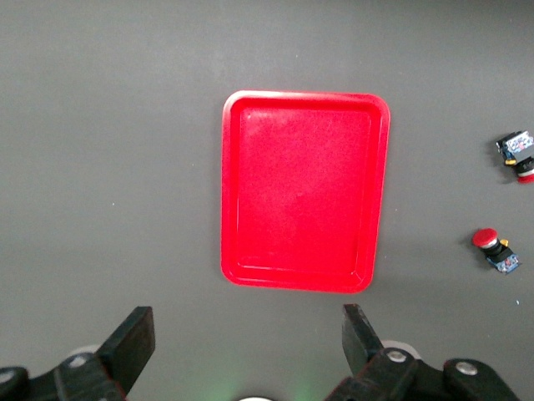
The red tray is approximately 0.268 m in width.
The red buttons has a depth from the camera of 0.519 m.
